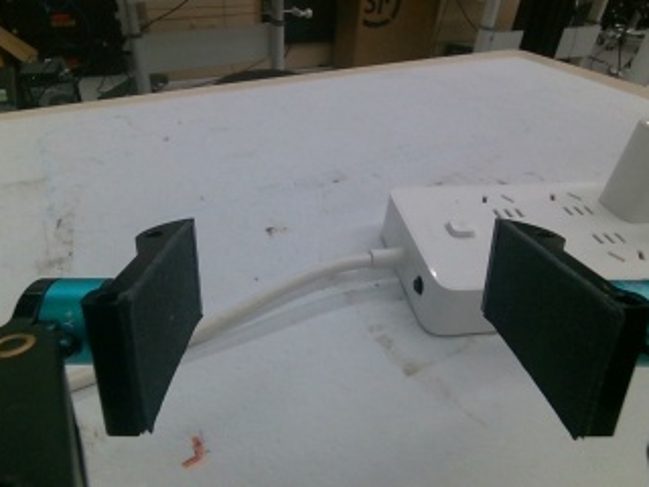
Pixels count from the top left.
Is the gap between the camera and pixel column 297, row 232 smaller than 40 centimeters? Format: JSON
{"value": true}

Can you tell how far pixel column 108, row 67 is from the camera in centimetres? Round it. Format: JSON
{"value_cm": 241}

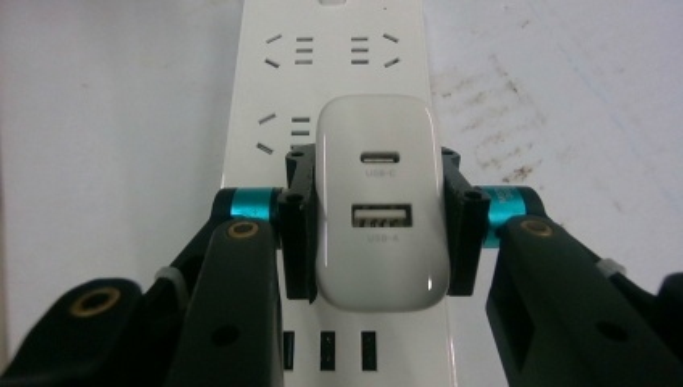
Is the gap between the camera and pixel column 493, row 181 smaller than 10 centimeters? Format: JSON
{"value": false}

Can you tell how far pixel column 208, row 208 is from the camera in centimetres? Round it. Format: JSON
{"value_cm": 17}

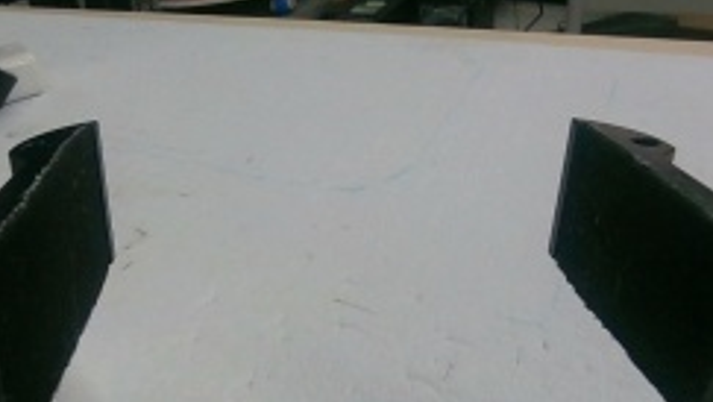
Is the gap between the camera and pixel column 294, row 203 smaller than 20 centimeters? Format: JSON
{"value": false}

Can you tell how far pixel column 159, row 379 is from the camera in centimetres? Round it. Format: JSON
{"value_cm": 19}

